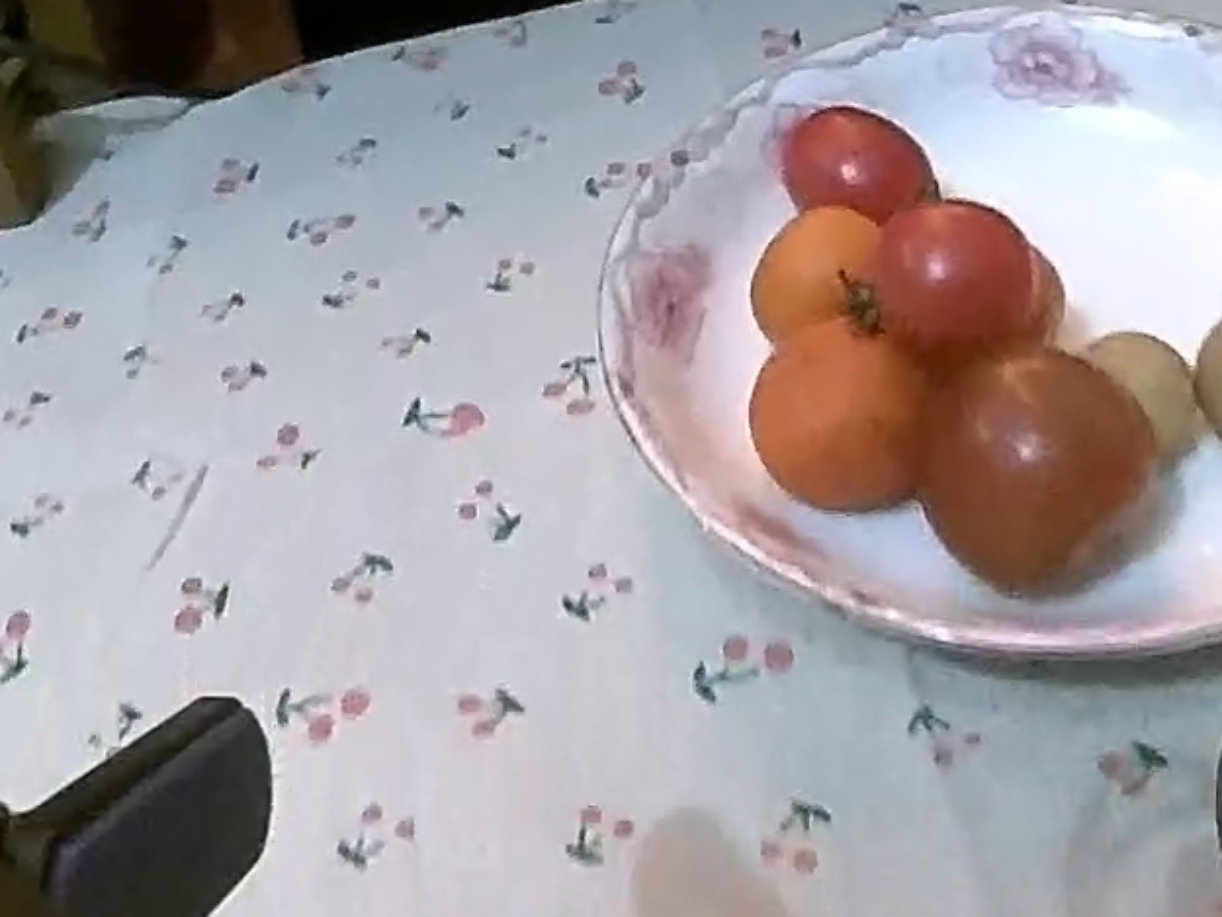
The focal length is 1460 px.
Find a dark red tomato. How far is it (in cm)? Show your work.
Location: (843, 157)
Opposite edges: (783, 153), (932, 172)
Apparent size = sqrt((932 - 783)^2 + (172 - 153)^2) = 150 px
True size: about 3.2 cm
Distance from the camera = focal length * true size / apparent size = 1460 * 3.2 / 150 = 31.1 cm
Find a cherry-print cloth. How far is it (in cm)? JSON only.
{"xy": [626, 835], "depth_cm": 23.7}
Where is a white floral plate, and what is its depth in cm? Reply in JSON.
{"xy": [1179, 165], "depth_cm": 32.6}
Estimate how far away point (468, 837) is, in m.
0.239
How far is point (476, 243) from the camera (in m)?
0.354
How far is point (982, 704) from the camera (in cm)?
24.8
